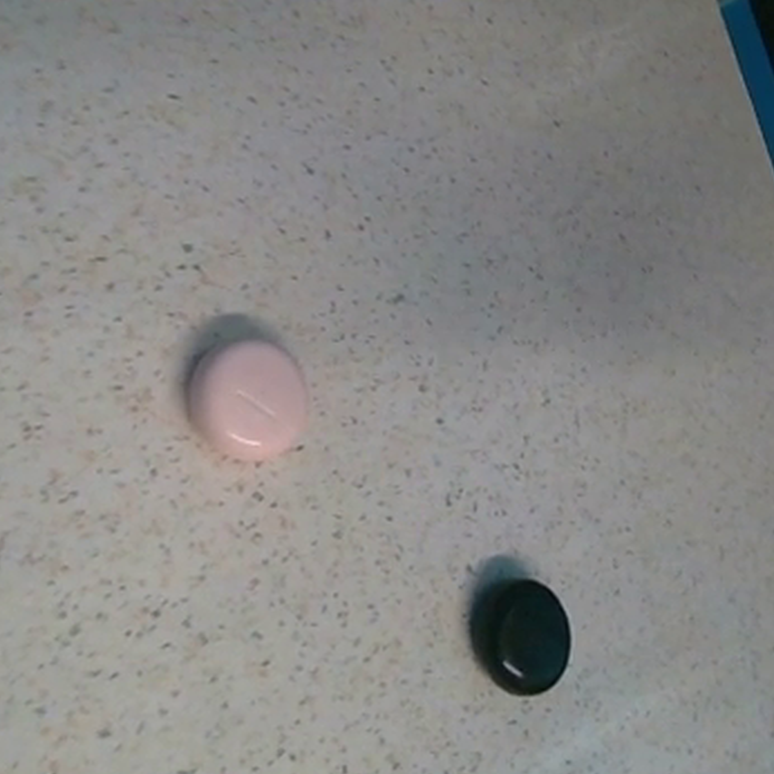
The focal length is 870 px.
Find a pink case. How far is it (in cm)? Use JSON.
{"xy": [247, 399], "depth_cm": 33.8}
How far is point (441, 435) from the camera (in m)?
0.411
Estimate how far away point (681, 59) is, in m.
0.639
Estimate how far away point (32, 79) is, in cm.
34.8
